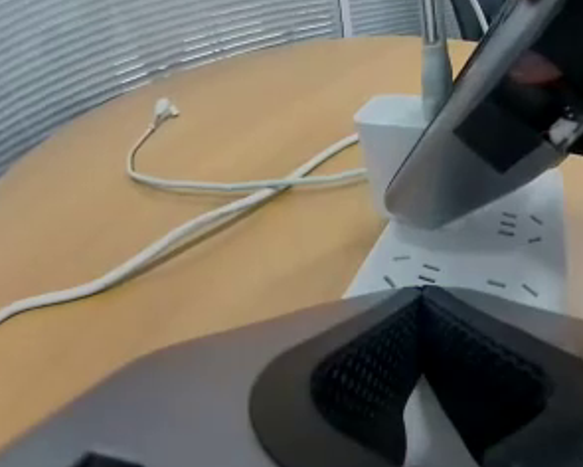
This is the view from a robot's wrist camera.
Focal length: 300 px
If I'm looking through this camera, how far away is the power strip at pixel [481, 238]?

In camera coordinates, the power strip at pixel [481, 238] has a depth of 12.5 cm.

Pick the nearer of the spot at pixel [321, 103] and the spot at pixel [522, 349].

Checking the spot at pixel [321, 103] against the spot at pixel [522, 349], the one with less depth is the spot at pixel [522, 349].

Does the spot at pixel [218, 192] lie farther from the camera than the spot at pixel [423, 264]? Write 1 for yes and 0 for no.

1

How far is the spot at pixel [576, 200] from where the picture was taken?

The camera sees the spot at pixel [576, 200] at a depth of 13.3 cm.

